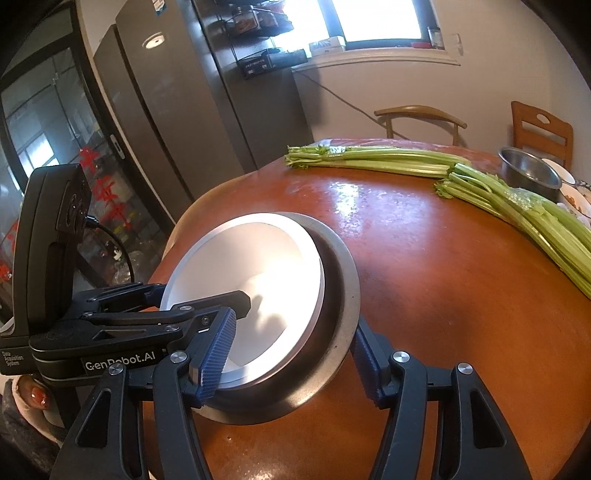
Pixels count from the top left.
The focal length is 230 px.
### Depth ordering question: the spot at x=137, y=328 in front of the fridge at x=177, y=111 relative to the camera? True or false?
True.

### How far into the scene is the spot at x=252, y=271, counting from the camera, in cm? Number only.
16.6

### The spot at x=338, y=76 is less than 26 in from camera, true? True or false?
False.

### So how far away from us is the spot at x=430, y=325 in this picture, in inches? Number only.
7.8

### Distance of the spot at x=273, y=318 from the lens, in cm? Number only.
14.5

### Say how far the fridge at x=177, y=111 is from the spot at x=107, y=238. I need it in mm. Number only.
936

